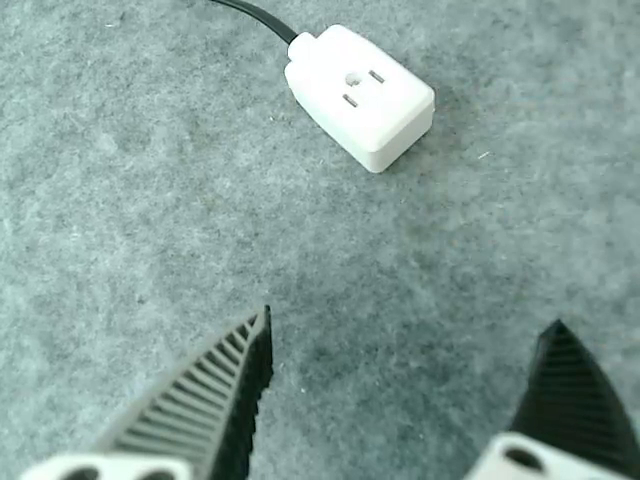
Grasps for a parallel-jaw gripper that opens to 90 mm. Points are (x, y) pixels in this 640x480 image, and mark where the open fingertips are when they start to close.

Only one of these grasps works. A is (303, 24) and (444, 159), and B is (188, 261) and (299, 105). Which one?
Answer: A

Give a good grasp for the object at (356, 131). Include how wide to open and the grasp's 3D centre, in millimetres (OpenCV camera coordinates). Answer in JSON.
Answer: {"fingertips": [[300, 147], [405, 53]], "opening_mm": 52, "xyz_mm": [13, -51, 165]}

